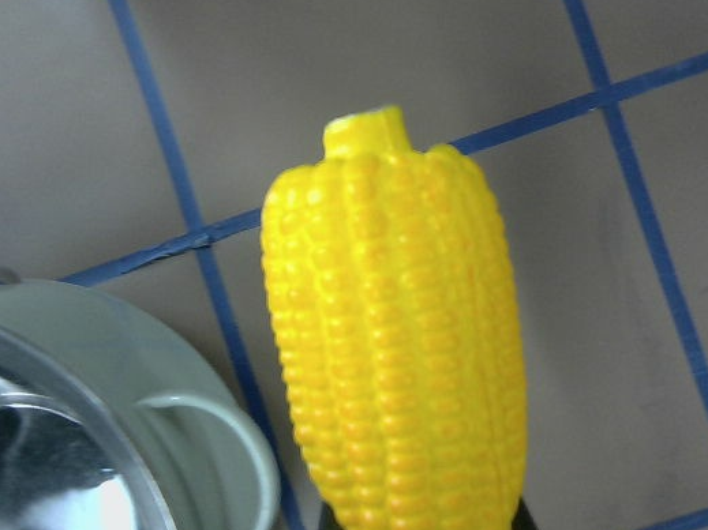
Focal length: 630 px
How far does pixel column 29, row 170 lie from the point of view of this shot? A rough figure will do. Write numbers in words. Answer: Thirty-seven centimetres.
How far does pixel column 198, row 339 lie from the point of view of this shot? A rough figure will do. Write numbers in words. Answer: Thirty-six centimetres.
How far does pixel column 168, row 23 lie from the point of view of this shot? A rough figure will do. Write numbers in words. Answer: Thirty-seven centimetres.
